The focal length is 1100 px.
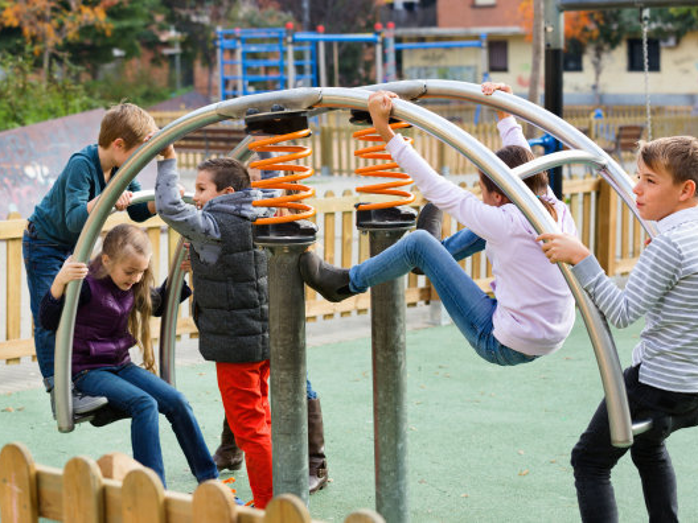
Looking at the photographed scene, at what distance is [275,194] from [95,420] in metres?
1.12

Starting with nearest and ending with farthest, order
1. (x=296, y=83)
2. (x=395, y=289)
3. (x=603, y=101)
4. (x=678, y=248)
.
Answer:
(x=678, y=248) → (x=395, y=289) → (x=296, y=83) → (x=603, y=101)

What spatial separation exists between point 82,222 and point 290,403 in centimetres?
127

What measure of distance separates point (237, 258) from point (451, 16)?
46883mm

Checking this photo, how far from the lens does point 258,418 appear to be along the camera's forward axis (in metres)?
4.33

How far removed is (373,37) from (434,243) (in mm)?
22006

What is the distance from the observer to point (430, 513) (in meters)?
4.49

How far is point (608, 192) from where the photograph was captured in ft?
30.5

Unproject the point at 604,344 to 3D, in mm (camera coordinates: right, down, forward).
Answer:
(727, 235, 3138)

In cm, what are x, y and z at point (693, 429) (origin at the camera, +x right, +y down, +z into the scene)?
(177, 86, 567)

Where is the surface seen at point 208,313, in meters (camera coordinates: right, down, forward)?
(-0.55, 0.20, 4.29)

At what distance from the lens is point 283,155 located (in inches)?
148

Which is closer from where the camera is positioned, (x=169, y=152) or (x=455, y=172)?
(x=169, y=152)

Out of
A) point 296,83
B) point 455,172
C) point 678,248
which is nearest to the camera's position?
point 678,248

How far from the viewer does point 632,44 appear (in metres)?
44.2

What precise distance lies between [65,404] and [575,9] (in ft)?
17.8

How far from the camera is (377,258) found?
3.58 m

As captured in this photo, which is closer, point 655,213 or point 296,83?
point 655,213

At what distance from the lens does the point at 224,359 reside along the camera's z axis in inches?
168

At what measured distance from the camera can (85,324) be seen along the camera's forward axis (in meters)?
4.33

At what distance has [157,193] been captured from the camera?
13.1ft

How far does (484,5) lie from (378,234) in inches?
1814

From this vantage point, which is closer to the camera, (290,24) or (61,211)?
(61,211)
